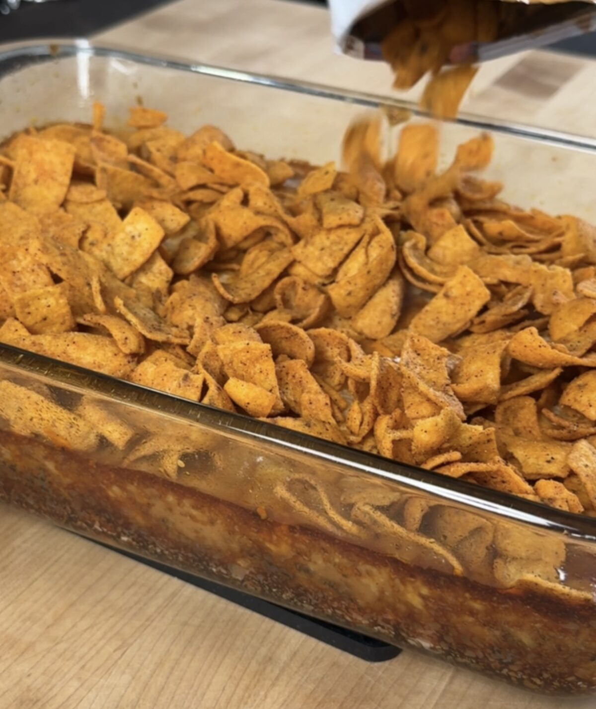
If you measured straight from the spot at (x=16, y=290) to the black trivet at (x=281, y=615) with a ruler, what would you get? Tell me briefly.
Looks like 23.7 cm.
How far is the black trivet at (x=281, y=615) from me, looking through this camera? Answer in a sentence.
That's 69.4 cm.
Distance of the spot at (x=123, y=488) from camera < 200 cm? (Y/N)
Y
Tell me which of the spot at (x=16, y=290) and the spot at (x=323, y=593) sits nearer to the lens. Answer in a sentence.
The spot at (x=323, y=593) is nearer the lens.
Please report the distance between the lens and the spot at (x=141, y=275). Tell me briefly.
About 83.3 cm.
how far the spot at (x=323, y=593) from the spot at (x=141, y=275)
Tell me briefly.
Close to 26.2 cm.
